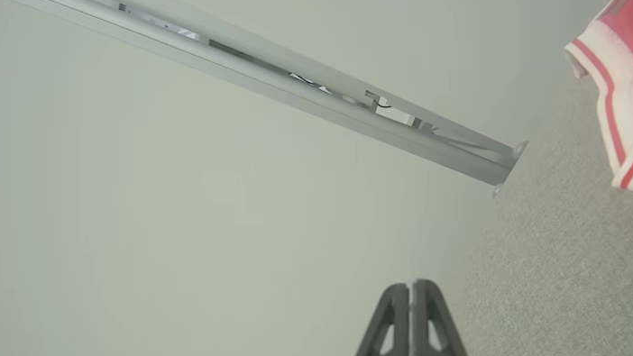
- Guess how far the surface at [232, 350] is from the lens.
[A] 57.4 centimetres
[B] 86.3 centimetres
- [B] 86.3 centimetres
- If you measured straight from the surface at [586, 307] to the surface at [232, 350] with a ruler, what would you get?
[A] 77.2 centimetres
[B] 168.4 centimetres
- [A] 77.2 centimetres
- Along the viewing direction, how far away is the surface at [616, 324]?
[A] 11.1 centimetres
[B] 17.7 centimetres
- [B] 17.7 centimetres
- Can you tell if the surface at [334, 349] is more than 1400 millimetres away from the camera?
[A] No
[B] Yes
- [A] No
